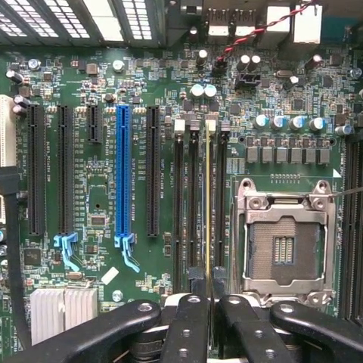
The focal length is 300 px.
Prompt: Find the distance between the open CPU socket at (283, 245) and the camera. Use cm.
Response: Close to 21.7 centimetres.

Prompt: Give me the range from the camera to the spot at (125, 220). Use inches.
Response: 8.2 inches.

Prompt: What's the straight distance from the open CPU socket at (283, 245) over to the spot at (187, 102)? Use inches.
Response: It's about 4.9 inches.

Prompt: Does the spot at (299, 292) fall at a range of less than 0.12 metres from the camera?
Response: no

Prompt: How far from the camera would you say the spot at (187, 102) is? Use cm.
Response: Depth: 21.4 centimetres.

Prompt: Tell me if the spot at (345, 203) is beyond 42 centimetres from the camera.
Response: no

